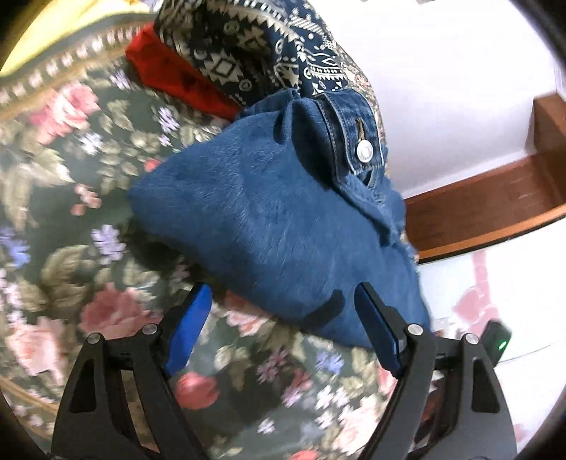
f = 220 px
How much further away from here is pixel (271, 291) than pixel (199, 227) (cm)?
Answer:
2.2cm
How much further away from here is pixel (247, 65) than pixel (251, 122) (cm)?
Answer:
2.5cm
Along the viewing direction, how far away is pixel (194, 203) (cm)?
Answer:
8.6cm
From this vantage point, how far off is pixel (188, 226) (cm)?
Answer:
8.8cm
